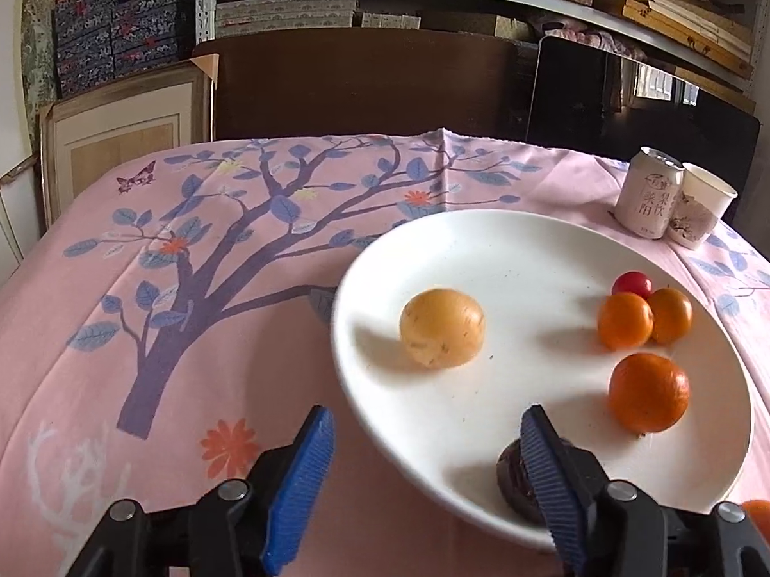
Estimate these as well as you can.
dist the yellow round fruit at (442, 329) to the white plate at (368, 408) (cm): 5.6
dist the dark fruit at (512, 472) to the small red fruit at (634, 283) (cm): 18.1
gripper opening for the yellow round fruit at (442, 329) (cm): 4.4
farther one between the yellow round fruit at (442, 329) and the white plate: yellow round fruit
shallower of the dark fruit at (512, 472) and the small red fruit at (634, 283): dark fruit
